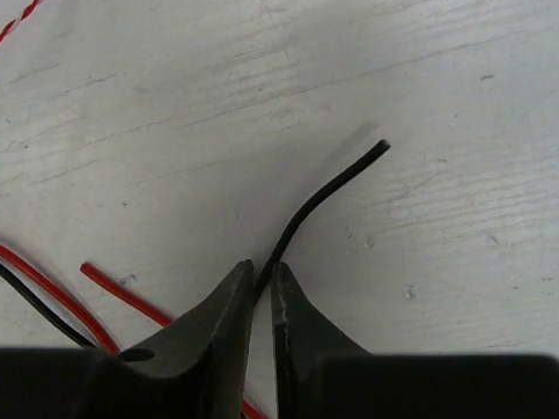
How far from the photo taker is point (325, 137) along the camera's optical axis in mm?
133

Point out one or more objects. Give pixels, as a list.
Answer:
- black cable (322, 195)

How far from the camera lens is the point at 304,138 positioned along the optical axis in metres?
0.13

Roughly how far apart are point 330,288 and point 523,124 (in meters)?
0.07

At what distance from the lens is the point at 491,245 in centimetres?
13.6

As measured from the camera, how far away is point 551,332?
0.465ft

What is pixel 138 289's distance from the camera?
0.513ft

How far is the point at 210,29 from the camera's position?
128 millimetres

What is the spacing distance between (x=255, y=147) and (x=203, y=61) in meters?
0.03

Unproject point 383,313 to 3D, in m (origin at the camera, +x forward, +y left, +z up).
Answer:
(0.147, -0.034, -0.034)

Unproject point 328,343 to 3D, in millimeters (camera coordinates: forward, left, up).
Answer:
(82, -9, -24)

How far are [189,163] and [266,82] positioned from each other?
3.4 centimetres

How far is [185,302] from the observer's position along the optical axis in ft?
0.51

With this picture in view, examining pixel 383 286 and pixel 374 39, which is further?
pixel 383 286

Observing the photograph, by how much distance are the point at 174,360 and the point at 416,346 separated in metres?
0.10

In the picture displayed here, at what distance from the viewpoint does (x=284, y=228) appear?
143 millimetres
